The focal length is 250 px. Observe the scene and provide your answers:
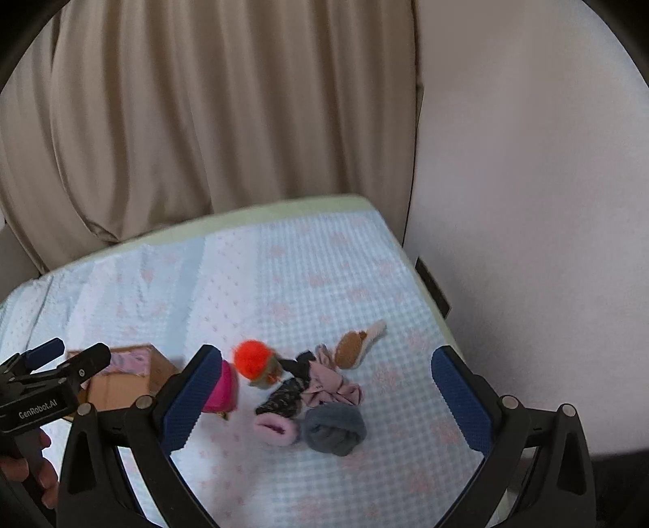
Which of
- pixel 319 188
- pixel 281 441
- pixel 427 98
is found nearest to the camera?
pixel 281 441

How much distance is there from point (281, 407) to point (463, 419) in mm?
329

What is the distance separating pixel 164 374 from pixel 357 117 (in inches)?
34.35

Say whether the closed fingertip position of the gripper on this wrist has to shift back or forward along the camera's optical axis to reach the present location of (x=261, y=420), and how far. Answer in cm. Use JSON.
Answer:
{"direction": "forward", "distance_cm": 19.4}

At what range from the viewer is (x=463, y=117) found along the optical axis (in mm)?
443

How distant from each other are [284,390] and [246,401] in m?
0.083

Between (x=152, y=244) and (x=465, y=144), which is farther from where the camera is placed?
(x=152, y=244)

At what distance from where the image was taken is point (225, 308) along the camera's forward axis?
0.529 meters

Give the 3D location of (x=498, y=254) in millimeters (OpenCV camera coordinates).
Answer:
(384, -50, 452)

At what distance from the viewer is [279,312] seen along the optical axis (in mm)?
510

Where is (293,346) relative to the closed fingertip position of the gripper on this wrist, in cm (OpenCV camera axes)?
(-5.9, 9.4, 32.6)

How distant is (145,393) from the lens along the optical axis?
378 mm

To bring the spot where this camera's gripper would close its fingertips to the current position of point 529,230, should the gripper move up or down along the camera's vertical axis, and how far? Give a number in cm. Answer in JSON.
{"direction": "up", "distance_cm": 12.5}

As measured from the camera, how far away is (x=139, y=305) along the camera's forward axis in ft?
1.785

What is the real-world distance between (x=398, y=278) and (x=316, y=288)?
0.185 m

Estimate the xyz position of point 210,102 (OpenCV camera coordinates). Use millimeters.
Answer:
(-360, -551, 587)

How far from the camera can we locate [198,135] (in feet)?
2.157

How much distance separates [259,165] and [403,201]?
0.528 metres

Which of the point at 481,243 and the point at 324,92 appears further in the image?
the point at 324,92

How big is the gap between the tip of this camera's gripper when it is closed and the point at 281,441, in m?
0.279

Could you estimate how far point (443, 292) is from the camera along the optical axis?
2.363 ft

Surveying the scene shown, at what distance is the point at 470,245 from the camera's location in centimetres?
55.2

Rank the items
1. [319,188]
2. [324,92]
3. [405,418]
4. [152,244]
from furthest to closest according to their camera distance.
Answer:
[319,188]
[152,244]
[324,92]
[405,418]

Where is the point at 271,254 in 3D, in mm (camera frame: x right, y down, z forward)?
(-138, -59, 637)

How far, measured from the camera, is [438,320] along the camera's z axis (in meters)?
0.467

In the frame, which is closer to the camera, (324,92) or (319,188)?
(324,92)

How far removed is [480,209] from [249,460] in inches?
26.97
